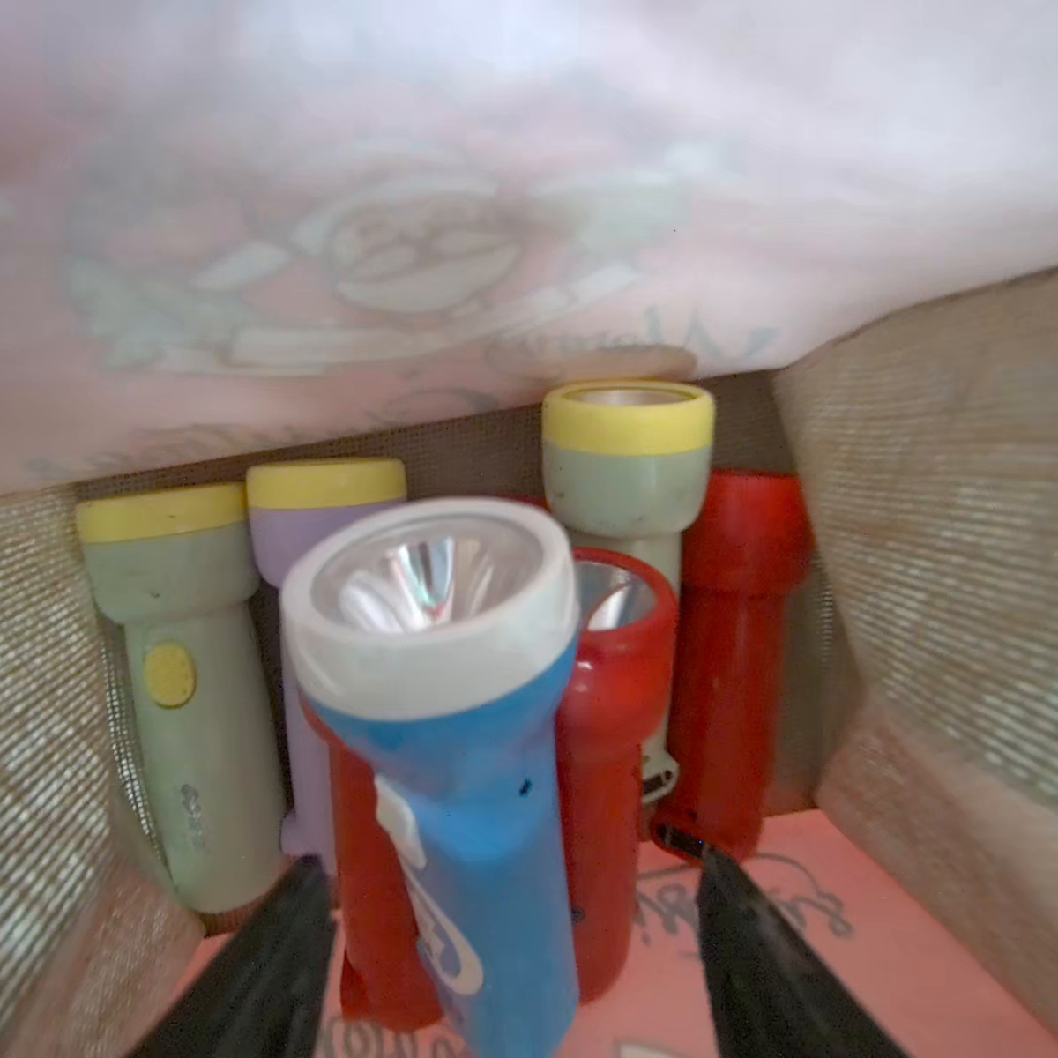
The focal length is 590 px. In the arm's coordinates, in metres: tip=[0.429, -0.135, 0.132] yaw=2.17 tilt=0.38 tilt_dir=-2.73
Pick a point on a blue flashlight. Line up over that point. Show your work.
Blue flashlight: at (465, 778)
Going straight down, the gripper lands at: (507, 827)
Offset right in the picture ≈ -0.008 m
Offset up in the picture ≈ 0.013 m
Picture right, in the arm's axes = (cos(yaw), sin(yaw)) = (cos(2.17), sin(2.17)) = (-0.564, 0.826)
Picture up, in the arm's axes = (-sin(yaw), cos(yaw)) = (-0.826, -0.564)
Move = offset right × picture right + offset up × picture up = -0.008 × (-0.564, 0.826) + 0.013 × (-0.826, -0.564) = (-0.006, -0.014) m
Goal = tip + move = (0.429, -0.135) + (-0.006, -0.014) = (0.423, -0.149) m
Length of the move = √((-0.006)² + (-0.014)²) = 0.015 m
Lined up to begin with (within 0.02 m)? 0.015 < 0.02, so yes
